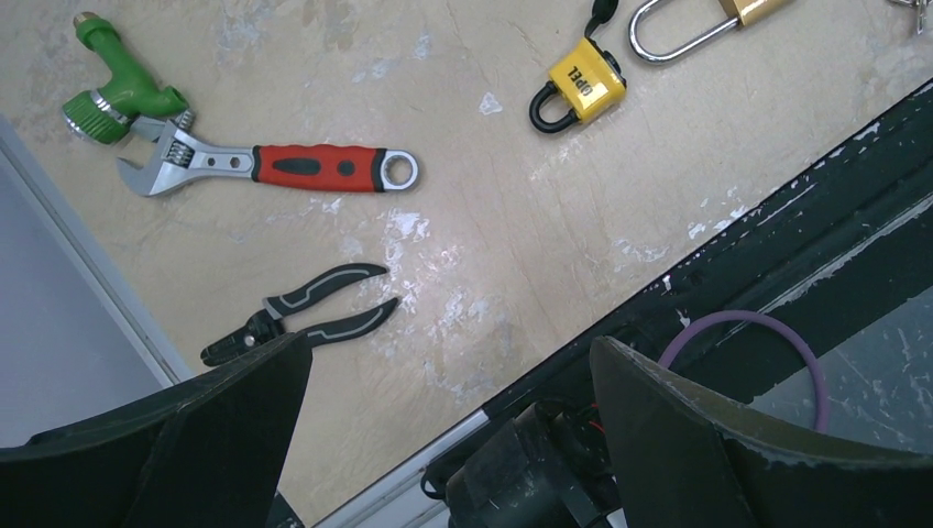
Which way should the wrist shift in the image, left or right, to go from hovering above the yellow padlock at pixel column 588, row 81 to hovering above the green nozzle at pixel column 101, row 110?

left

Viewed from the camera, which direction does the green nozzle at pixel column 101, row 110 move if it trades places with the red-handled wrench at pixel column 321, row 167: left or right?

right

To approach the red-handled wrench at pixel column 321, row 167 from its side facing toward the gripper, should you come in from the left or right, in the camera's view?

right

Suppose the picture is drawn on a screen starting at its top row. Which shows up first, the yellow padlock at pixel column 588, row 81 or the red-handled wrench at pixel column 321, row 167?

the yellow padlock

